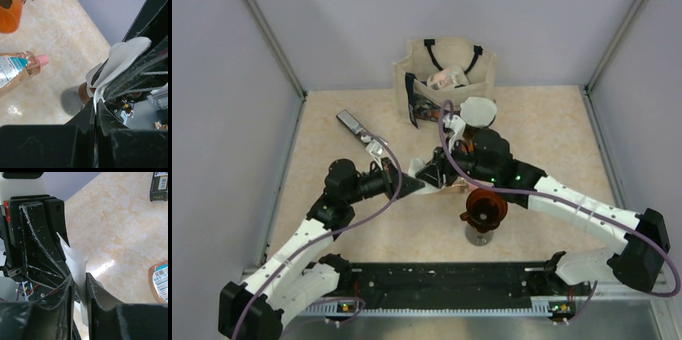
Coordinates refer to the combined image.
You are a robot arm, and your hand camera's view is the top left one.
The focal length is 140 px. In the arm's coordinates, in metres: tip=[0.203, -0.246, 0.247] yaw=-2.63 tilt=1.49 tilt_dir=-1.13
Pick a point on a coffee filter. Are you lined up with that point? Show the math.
Coffee filter: at (124, 56)
Spot straight below the gripper: (95, 101)
Offset right in the picture: about -0.014 m (as if seen from straight overhead; perspective puts the point's pixel right of the landing spot)
Offset up in the picture: about 0.020 m
Picture right, in the arm's axes = (cos(yaw), sin(yaw)) = (cos(-2.63), sin(-2.63)) = (-0.872, -0.490)
Picture up, in the arm's axes = (-sin(yaw), cos(yaw)) = (0.490, -0.872)
Move = offset right * picture right + offset up * picture up = -0.014 * (-0.872, -0.490) + 0.020 * (0.490, -0.872) = (0.022, -0.011) m
New position = tip + move = (0.203, -0.246) + (0.022, -0.011) = (0.225, -0.257) m
Distance to move = sqrt(0.022^2 + (-0.011)^2) = 0.025 m
Lined up (within 0.02 m)? 0.025 >= 0.02, so no
